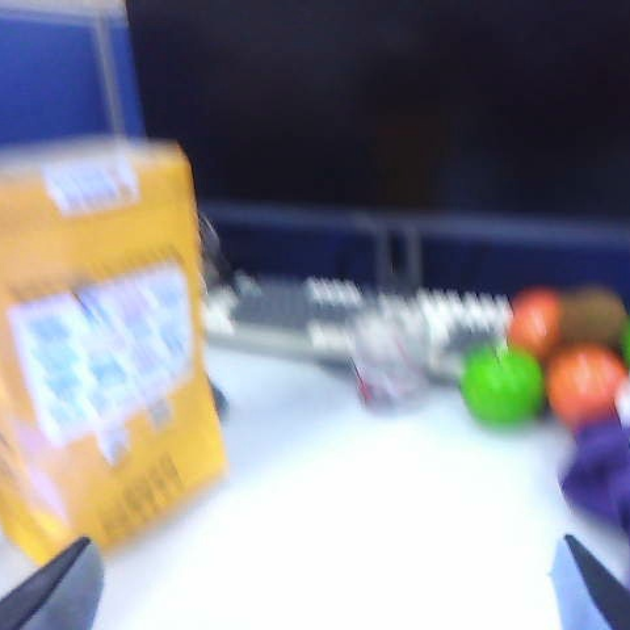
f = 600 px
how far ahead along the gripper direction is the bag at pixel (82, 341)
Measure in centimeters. 24.6 centimeters.
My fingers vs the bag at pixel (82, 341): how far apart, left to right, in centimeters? 18.6 centimeters left.
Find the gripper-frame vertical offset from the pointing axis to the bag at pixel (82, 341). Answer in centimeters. 13.1 centimeters down.
